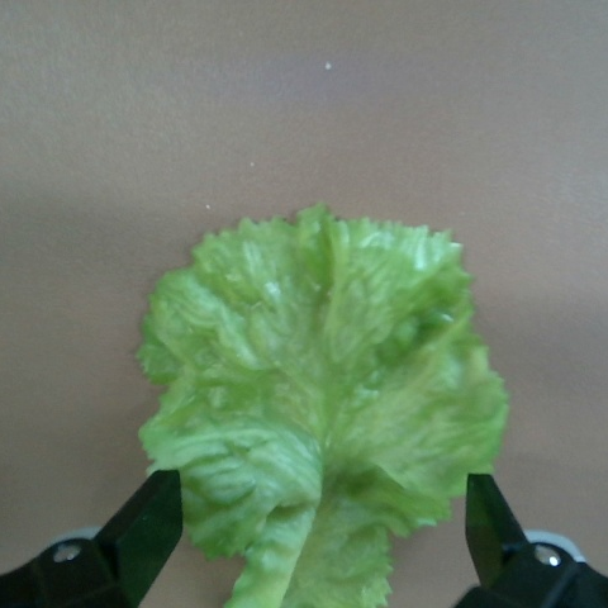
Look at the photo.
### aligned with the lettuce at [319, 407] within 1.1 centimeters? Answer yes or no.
no

